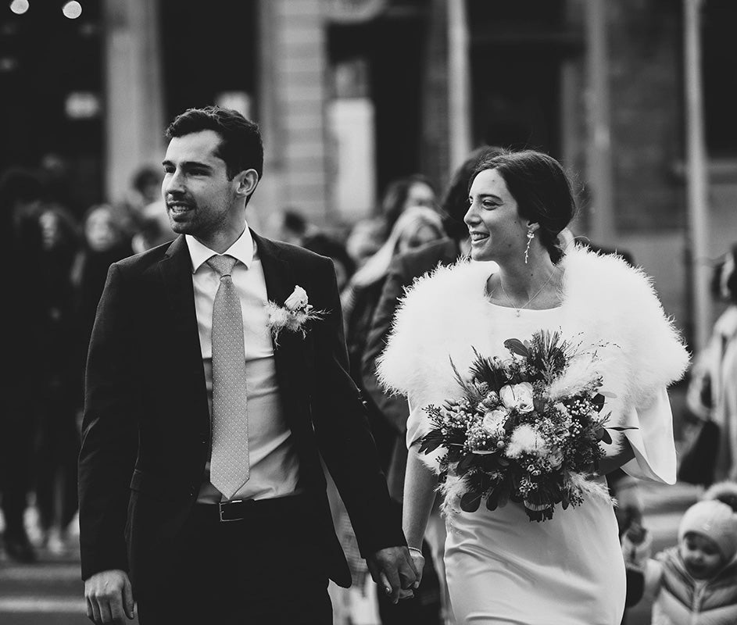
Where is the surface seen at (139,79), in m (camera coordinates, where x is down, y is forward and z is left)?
(-3.29, 34.96, 3.23)

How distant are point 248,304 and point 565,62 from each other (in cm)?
2865

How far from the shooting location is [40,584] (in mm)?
15811

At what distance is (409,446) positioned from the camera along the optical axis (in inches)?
333

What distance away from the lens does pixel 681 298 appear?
3210 centimetres

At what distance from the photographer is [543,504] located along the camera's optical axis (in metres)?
7.62

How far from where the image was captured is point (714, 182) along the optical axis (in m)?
32.9

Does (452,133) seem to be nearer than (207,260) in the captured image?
No

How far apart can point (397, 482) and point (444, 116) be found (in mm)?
27307

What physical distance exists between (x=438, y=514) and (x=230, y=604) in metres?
3.21

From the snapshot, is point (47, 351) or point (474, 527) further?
point (47, 351)

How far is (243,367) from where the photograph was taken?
7658 mm

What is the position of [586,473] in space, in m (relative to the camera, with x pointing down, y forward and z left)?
(0.51, 7.81, -0.69)

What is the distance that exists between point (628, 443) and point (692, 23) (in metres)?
23.4

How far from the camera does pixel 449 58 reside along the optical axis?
35918 millimetres

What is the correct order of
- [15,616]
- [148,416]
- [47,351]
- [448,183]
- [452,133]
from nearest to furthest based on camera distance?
[148,416] < [448,183] < [15,616] < [47,351] < [452,133]

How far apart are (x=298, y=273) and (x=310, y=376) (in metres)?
0.36

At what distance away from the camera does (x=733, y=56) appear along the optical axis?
32.3 m

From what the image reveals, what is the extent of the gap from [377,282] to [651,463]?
15.0 ft

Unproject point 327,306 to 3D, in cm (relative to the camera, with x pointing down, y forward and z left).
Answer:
(-2, 816, 13)

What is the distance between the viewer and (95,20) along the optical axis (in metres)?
35.1

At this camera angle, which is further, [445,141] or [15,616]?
[445,141]

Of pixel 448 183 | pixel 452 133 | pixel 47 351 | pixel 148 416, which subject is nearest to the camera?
pixel 148 416
